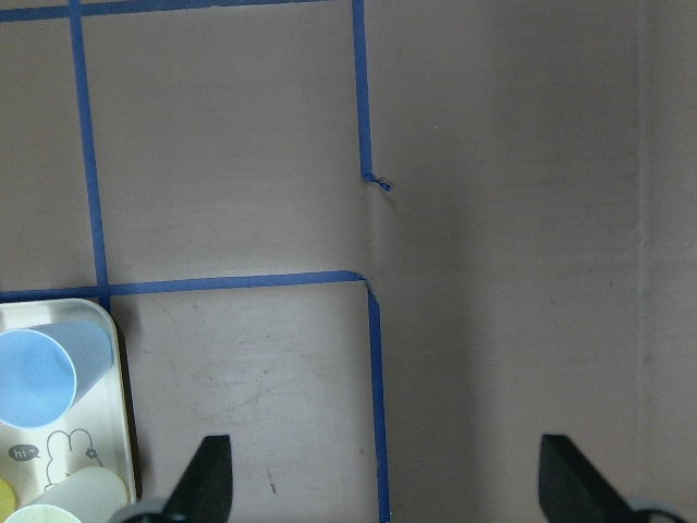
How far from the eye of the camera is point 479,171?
439 millimetres

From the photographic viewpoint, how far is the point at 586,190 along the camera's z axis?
0.441 m

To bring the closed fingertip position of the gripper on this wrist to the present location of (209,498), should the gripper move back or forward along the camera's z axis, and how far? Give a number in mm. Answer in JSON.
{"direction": "back", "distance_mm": 38}

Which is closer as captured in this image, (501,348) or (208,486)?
(208,486)

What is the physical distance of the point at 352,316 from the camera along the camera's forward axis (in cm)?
45.2

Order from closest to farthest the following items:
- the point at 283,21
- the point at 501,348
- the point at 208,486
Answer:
1. the point at 208,486
2. the point at 283,21
3. the point at 501,348

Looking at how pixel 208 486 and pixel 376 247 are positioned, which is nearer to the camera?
pixel 208 486

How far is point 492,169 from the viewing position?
0.439m

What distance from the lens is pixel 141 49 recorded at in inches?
16.89

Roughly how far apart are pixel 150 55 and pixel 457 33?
0.262 meters

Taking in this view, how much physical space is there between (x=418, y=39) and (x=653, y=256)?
0.920ft

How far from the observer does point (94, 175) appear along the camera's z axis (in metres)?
0.440

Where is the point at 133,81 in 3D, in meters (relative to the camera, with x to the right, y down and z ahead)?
(-0.186, -0.156, 0.432)

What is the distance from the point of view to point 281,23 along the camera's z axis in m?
0.427

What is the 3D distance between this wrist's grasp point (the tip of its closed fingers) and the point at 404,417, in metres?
0.314

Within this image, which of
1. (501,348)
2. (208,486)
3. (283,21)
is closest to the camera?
(208,486)

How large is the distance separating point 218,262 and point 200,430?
0.515 feet

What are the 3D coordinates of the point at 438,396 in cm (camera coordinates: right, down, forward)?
(7.9, 12.0, 45.9)

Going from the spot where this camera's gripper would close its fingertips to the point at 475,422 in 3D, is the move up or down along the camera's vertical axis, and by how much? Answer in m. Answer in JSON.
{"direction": "down", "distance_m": 0.087}

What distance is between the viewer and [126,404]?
1.518ft

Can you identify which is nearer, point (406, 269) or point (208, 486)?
point (208, 486)

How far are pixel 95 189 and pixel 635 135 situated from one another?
472 mm

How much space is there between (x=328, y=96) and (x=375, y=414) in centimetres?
28.5

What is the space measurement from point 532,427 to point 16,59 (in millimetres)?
557

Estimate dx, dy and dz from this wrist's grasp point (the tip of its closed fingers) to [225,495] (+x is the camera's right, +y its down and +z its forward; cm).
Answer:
(-4.7, 0.6, -2.1)

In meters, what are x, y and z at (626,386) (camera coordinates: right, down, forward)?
(0.250, 0.111, 0.458)

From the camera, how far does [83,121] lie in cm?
43.5
